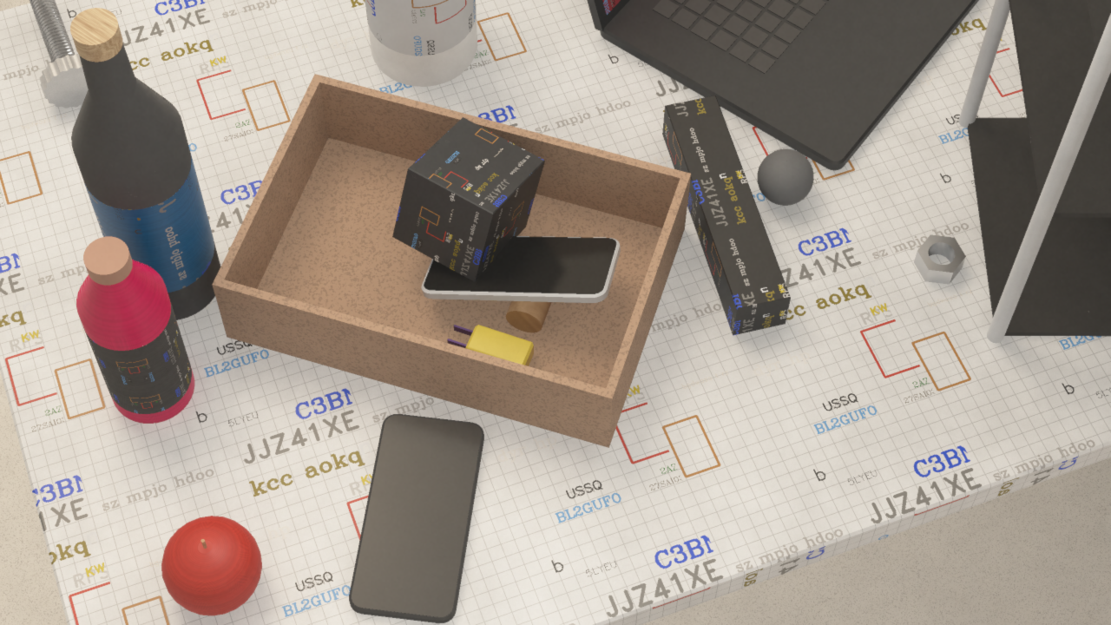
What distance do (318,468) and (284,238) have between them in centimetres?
19.9

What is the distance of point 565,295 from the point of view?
4.645 feet

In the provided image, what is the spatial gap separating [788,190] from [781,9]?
195mm

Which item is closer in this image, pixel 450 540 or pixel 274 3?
pixel 450 540

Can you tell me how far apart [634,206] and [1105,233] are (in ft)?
1.198

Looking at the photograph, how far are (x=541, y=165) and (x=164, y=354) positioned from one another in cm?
30.9

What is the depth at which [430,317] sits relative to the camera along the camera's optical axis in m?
1.470

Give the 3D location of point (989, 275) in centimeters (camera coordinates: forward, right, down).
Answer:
(148.9, 33.1, -2.8)

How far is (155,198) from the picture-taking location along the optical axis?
133.8 cm

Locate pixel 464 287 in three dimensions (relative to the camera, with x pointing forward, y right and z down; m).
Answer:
(1.439, -0.067, -0.018)

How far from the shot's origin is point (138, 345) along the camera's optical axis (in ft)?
4.372

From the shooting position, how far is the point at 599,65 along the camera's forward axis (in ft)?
5.240

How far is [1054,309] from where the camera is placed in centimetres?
147.4

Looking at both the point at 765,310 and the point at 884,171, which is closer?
the point at 765,310

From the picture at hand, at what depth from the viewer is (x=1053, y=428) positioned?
1.428 metres

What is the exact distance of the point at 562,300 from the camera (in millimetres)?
1419

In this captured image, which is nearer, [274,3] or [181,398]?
[181,398]
